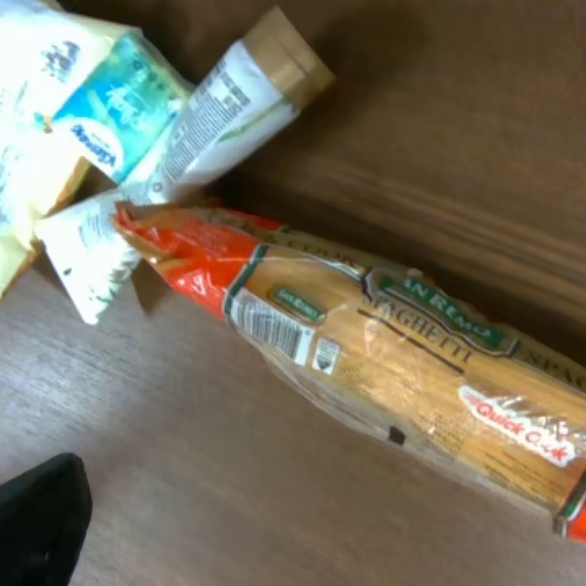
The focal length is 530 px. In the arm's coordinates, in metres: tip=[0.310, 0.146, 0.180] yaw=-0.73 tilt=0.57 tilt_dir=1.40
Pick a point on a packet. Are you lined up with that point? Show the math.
Packet: at (432, 376)
Where the gripper would land: (446, 389)
Gap right in the image ~ -0.005 m
Gap up in the image ~ 0.005 m
Image right, in the arm's axes = (cos(yaw), sin(yaw)) = (cos(-0.73), sin(-0.73)) = (0.745, -0.667)
Image up, in the arm's axes = (-sin(yaw), cos(yaw)) = (0.667, 0.745)
Move = gap right * image right + gap up * image up = -0.005 * (0.745, -0.667) + 0.005 * (0.667, 0.745) = (0.000, 0.007) m
Target = tip + move = (0.310, 0.146) + (0.000, 0.007) = (0.310, 0.153) m
Length of the move = sqrt(0.000**2 + 0.007**2) = 0.007 m
Lined up (within 0.02 m)? 0.007 < 0.02, so yes
